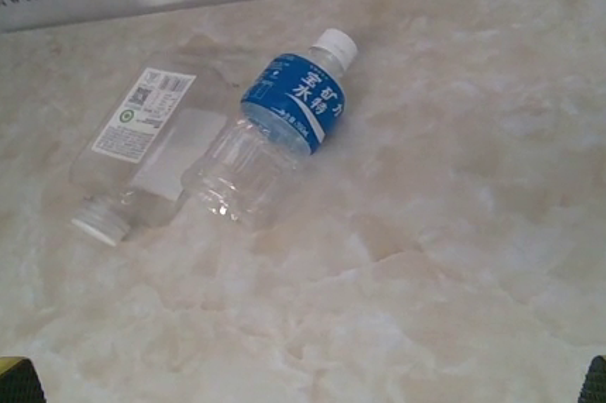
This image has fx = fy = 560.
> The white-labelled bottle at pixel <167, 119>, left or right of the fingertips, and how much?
left: 4.3 inches
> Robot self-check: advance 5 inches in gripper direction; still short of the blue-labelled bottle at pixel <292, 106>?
yep
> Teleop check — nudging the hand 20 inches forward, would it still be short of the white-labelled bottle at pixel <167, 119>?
nope
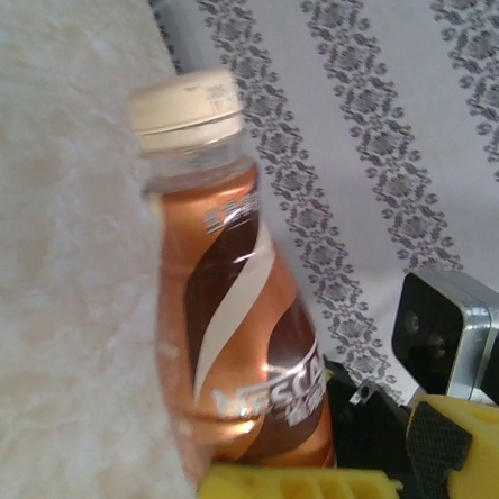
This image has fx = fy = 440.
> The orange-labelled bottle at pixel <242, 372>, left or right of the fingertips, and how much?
right: 0.6 inches
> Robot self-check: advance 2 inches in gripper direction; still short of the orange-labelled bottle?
nope
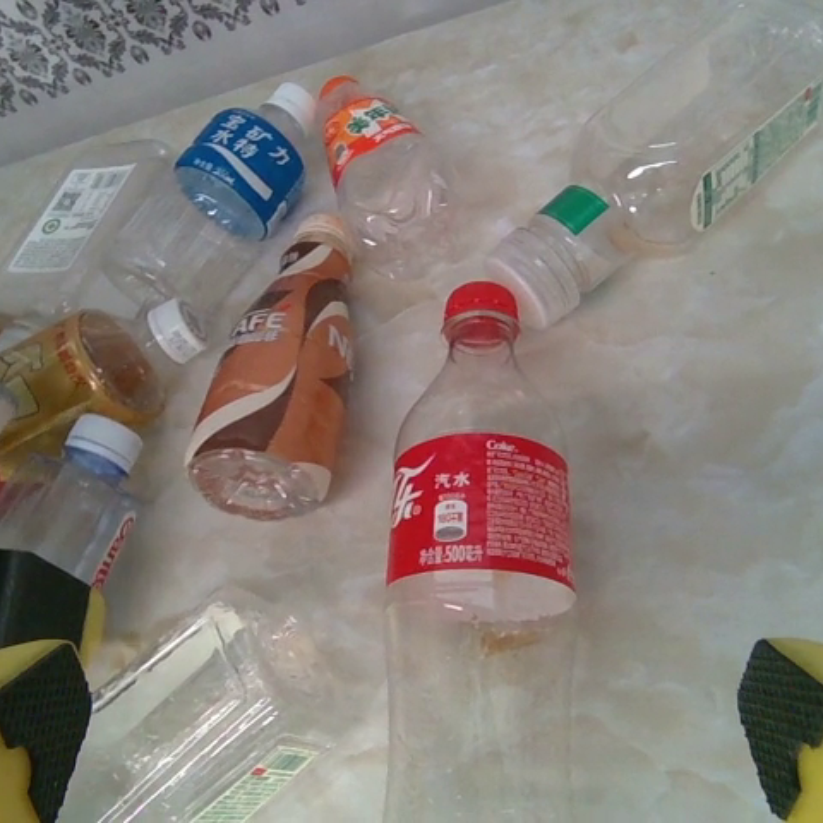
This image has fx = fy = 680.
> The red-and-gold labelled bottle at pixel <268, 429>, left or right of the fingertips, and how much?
left: 2.2 inches
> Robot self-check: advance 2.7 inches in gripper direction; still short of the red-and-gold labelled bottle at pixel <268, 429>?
yep
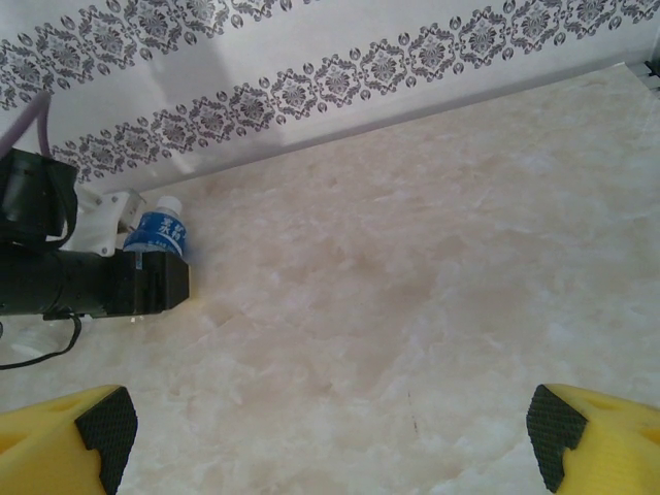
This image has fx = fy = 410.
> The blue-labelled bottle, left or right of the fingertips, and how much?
left: 7.5 inches
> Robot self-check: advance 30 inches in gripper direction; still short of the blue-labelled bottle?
nope
